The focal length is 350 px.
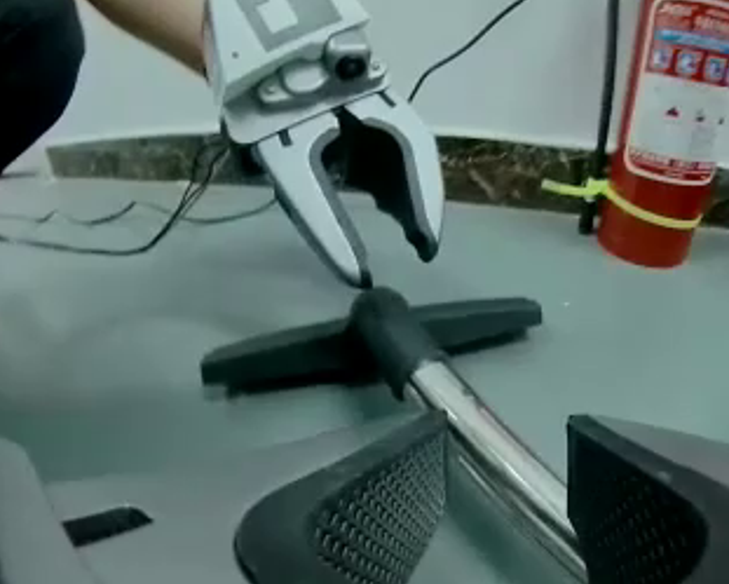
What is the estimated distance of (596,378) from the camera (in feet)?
0.804

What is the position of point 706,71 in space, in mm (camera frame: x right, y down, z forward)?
(306, -211, 185)

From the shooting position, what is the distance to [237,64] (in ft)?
0.551

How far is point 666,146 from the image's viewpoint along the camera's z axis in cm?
25.1

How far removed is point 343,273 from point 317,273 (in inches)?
8.53

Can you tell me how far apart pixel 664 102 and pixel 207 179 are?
71.1 centimetres

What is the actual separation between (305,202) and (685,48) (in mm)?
366

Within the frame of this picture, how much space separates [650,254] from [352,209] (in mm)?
412

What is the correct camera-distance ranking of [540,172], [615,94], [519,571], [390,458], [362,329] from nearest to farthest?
[390,458], [519,571], [362,329], [615,94], [540,172]

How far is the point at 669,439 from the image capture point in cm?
6.7

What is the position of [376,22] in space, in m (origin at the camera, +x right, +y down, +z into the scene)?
(-0.011, -0.355, 0.409)

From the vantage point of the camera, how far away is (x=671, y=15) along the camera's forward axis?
182mm

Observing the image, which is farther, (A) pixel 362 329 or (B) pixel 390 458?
(A) pixel 362 329

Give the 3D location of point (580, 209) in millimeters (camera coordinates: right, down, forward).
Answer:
(314, -120, 447)

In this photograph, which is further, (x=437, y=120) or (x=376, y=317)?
(x=437, y=120)

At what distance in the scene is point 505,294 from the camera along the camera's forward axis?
1.128ft

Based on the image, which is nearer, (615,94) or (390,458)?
(390,458)

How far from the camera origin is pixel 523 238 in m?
0.422

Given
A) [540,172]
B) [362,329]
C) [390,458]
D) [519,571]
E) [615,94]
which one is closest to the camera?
[390,458]

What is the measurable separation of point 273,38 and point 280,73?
0.022 meters

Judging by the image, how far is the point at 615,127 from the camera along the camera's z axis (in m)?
0.351

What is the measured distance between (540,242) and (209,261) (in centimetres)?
41.5

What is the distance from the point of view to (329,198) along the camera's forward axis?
202 mm
